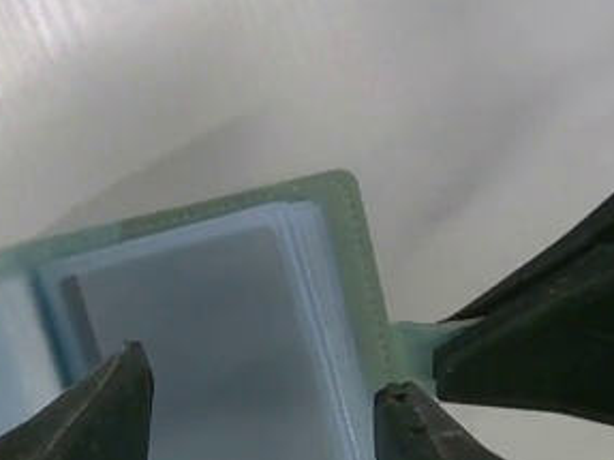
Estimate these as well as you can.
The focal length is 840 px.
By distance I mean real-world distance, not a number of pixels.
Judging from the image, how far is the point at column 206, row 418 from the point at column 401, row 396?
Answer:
It comes to 8.0 cm.
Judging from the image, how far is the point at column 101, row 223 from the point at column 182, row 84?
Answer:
It comes to 4.6 cm.
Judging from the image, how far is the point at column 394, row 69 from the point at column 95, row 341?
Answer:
It comes to 14.2 cm.
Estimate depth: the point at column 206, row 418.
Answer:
Roughly 19.7 cm from the viewpoint.
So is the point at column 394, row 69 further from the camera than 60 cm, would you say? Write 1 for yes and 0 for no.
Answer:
0
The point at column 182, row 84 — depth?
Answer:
The camera is 23.5 cm from the point at column 182, row 84.
